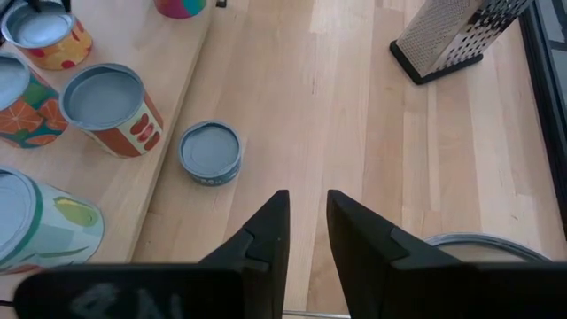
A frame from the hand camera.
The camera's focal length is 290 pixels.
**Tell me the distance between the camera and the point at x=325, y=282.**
0.284 metres

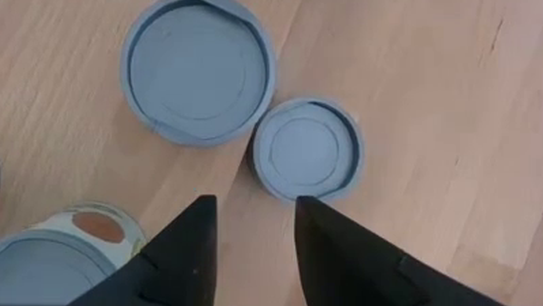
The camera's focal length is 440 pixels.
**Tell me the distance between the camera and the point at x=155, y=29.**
0.181 metres

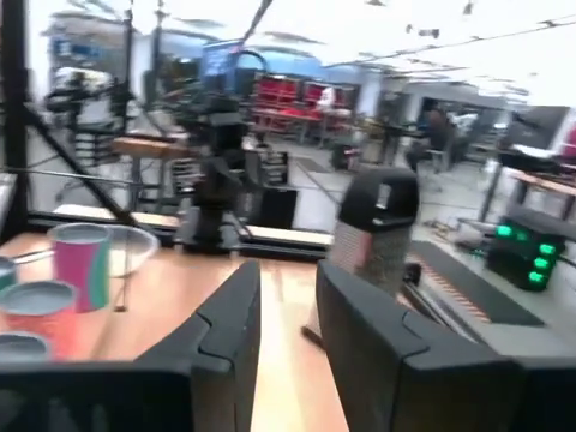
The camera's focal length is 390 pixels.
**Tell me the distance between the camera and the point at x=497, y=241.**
3.433 metres

